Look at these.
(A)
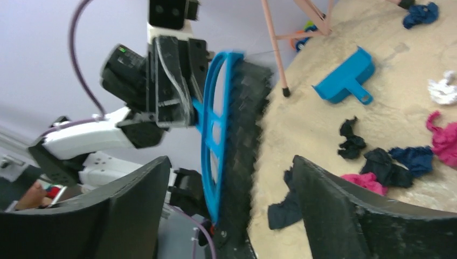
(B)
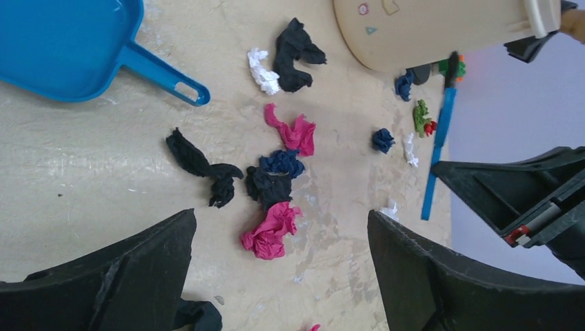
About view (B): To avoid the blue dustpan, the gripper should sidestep right.
